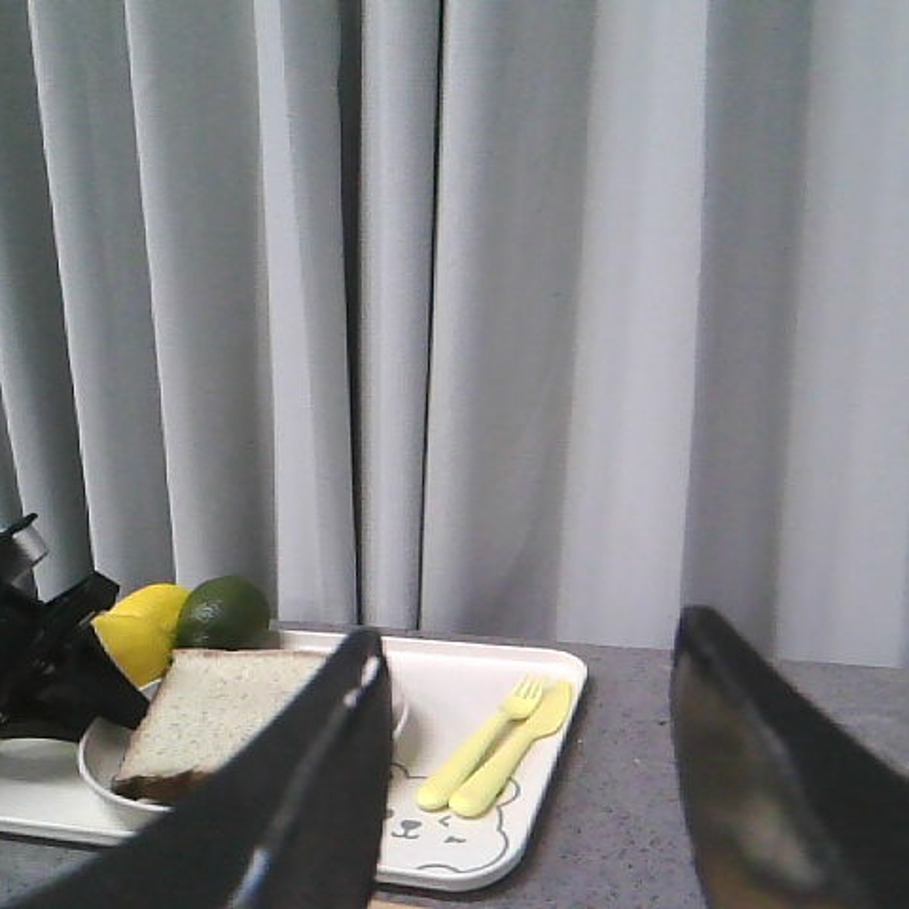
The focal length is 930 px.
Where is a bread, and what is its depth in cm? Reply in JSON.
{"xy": [216, 699], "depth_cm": 56.2}
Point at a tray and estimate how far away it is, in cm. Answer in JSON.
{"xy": [19, 786], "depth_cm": 56.5}
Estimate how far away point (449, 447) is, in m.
0.756
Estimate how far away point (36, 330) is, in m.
0.842
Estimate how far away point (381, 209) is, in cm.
72.6
